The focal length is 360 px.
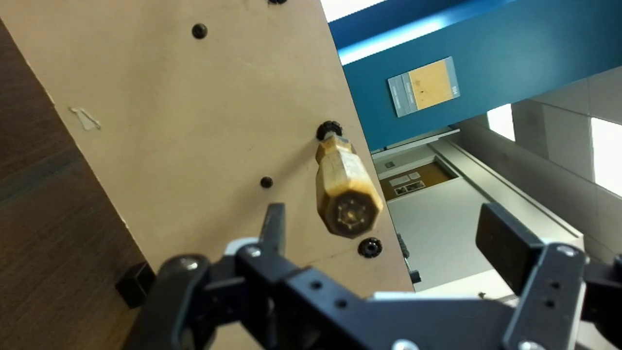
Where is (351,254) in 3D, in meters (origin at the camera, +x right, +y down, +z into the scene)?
(0.043, 0.092, 0.416)

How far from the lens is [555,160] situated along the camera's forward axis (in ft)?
9.484

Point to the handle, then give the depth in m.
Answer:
(345, 186), 0.189 m

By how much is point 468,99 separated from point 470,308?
77.12 inches

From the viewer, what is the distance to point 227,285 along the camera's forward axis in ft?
0.364

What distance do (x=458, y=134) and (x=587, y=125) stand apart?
6.985 ft

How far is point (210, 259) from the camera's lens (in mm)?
414

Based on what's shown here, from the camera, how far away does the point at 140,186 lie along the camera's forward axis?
38.7cm

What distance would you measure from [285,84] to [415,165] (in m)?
4.063

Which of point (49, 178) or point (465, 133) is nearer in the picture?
point (49, 178)

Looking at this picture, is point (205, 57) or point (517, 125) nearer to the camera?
point (205, 57)

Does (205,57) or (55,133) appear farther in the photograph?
(55,133)

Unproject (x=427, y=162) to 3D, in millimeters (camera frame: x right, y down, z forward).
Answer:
(1340, -156, 4197)

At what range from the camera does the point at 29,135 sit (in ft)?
3.127

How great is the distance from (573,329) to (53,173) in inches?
47.24

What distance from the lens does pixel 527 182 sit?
3.355 metres

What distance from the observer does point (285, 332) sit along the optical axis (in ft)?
0.324

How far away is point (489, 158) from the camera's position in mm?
3971
